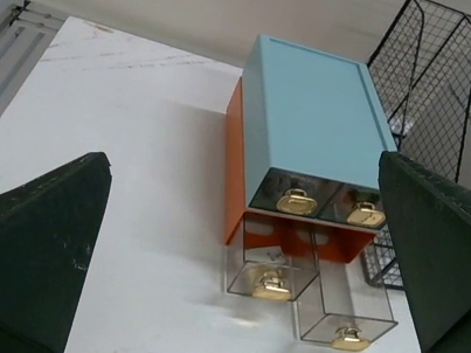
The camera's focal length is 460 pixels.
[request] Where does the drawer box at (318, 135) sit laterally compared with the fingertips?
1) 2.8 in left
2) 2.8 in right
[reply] 2
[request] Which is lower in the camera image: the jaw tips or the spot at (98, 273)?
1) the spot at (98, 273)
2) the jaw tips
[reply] 1
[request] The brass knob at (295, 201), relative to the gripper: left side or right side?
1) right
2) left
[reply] 1
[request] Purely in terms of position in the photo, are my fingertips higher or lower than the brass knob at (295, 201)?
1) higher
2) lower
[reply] 1
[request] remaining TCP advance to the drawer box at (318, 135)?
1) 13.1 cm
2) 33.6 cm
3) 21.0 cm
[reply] 3
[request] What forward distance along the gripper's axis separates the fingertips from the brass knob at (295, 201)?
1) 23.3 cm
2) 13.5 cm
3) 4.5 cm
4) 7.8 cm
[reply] 2
